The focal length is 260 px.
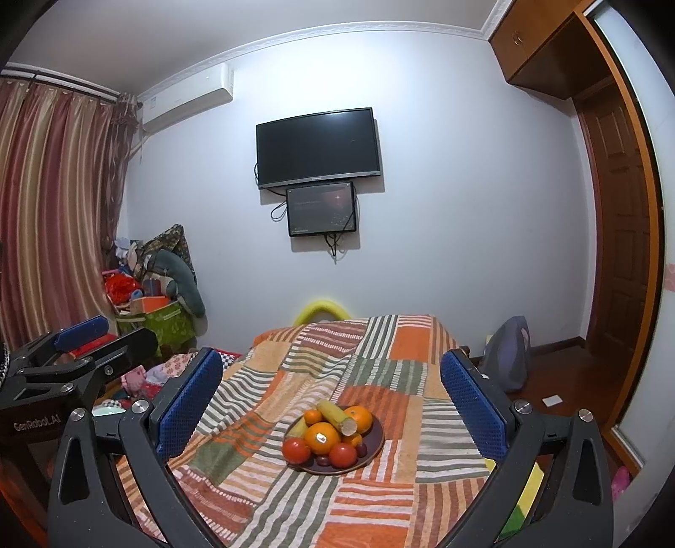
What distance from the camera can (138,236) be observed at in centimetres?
173.7

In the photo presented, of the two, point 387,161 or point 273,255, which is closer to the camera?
point 387,161

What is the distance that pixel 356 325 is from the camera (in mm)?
893

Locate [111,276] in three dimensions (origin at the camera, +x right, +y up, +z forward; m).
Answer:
(-1.643, 0.025, 1.452)

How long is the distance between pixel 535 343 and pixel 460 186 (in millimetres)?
1272

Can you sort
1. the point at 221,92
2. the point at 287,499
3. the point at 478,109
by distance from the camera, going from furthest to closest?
1. the point at 221,92
2. the point at 478,109
3. the point at 287,499

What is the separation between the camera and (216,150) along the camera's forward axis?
5.025 ft

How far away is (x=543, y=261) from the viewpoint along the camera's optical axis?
134.5 centimetres

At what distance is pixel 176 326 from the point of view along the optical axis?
1.541 metres

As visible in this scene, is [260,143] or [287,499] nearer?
[287,499]

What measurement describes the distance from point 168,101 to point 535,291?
9.960 feet

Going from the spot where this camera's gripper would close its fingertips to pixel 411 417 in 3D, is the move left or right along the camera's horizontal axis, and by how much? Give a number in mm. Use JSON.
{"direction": "right", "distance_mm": 169}

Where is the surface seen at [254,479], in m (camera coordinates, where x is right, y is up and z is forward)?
(-0.129, -0.341, 0.334)

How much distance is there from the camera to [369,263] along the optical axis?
153.3 centimetres

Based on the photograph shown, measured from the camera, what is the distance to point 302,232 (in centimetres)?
147.6

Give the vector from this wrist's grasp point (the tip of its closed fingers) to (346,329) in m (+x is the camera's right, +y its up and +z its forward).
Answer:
(0.053, -0.133, 0.742)

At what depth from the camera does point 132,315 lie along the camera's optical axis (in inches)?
51.94

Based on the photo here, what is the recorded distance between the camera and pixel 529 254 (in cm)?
135.6

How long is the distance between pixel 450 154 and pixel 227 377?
1.600 m

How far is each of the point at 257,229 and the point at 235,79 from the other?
3.944 feet

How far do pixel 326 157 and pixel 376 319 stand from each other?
38.52 inches

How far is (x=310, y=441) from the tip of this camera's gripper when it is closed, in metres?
0.365

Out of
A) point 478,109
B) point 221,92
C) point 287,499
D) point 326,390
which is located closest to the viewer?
point 287,499

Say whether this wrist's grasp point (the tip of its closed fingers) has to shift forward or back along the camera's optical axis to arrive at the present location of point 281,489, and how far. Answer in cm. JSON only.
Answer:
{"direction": "forward", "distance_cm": 18.3}

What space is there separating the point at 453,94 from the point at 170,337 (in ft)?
8.070

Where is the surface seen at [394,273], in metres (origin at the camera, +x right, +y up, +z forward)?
(0.380, 0.038, 1.521)

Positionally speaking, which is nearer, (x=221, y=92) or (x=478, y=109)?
(x=478, y=109)
